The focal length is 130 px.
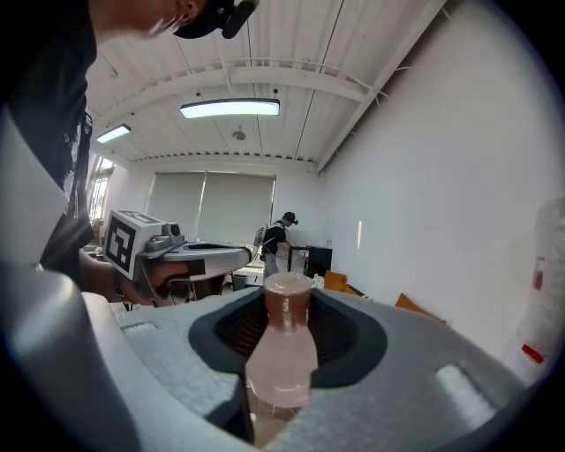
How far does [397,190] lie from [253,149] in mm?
2765

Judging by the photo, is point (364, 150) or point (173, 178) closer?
point (364, 150)

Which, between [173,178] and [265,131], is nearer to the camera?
[265,131]

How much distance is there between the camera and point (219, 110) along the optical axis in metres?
1.19

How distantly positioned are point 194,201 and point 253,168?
1770 mm

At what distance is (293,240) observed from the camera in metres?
2.94

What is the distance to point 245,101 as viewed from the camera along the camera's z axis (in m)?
1.11

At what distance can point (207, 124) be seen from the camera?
6.086 ft

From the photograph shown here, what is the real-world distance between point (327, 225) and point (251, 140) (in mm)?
2291

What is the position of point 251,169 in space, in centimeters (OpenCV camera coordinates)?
(-82.5, -132.4, 308.8)

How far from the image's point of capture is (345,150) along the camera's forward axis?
77.90 inches

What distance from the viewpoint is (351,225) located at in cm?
173.4

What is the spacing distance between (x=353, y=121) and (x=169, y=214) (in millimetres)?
4504

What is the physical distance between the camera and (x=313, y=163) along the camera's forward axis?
9.967 ft

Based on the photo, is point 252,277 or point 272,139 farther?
point 252,277

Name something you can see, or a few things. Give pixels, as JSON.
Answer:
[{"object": "small container", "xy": [281, 353]}]

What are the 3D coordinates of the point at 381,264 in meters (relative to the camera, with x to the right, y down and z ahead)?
(0.963, 0.414, 1.111)

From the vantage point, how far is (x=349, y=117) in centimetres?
145.0
